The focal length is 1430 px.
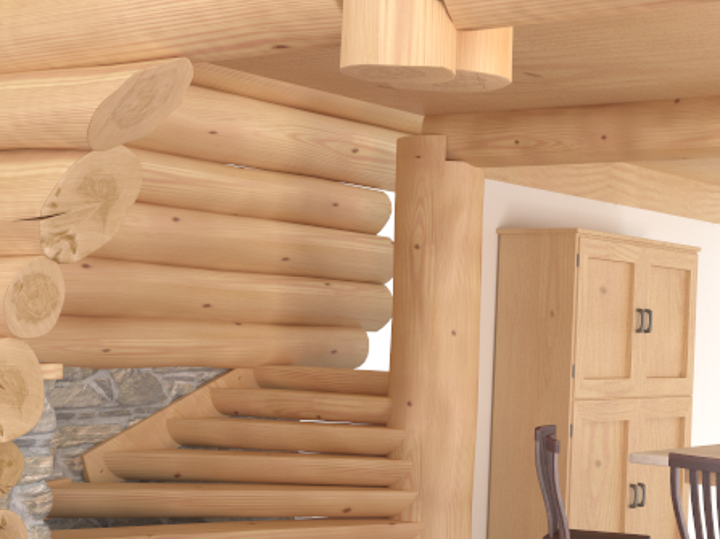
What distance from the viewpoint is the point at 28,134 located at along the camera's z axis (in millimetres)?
5979

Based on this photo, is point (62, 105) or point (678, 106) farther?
point (678, 106)

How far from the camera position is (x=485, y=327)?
928 cm

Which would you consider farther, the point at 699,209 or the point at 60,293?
the point at 699,209

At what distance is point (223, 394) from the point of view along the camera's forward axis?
9.06m

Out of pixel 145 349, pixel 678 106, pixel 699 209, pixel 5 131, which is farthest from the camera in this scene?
pixel 699 209

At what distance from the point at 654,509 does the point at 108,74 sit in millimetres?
5859

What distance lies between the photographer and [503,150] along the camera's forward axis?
8.46 meters

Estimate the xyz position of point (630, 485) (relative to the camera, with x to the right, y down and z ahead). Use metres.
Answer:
(1.82, 1.46, 9.61)

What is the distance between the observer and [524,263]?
9.25 metres

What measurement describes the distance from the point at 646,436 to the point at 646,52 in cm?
401

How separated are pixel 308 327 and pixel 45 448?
11.6 ft

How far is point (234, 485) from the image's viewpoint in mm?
8472

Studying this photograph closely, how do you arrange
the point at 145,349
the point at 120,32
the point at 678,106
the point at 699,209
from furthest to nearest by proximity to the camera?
the point at 699,209
the point at 145,349
the point at 678,106
the point at 120,32

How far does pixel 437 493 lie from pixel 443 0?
14.5ft

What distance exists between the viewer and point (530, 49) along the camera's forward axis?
6.61 meters

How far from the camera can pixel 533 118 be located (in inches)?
327

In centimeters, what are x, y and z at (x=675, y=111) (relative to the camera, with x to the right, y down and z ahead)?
(171, -85, 779)

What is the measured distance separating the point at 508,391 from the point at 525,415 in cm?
20

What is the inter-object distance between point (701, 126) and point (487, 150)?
1.36m

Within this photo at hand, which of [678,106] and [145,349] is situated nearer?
[678,106]

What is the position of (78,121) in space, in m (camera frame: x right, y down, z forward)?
(-1.13, -0.59, 5.75)

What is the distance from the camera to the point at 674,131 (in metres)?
7.77
